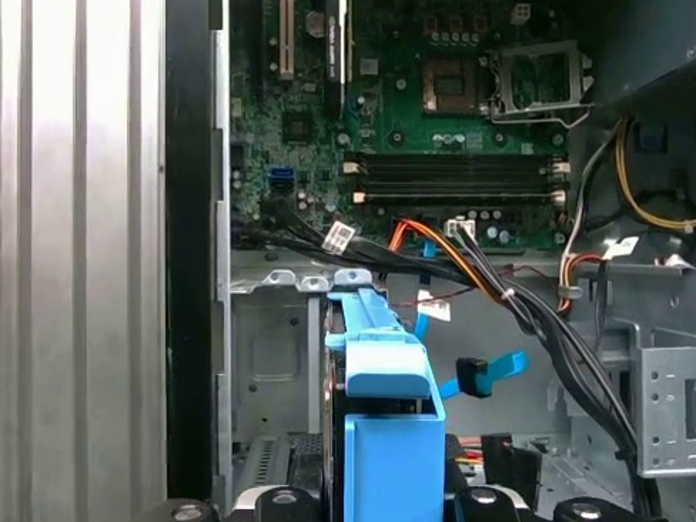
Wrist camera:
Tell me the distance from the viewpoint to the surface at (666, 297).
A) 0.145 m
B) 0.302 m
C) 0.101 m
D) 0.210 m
B
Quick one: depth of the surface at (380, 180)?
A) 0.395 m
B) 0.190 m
A
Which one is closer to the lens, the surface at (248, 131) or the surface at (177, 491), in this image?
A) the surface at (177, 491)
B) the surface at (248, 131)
A
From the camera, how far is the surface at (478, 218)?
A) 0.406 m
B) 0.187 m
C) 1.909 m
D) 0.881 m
A
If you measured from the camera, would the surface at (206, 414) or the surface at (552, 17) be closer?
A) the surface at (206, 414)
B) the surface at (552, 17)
A
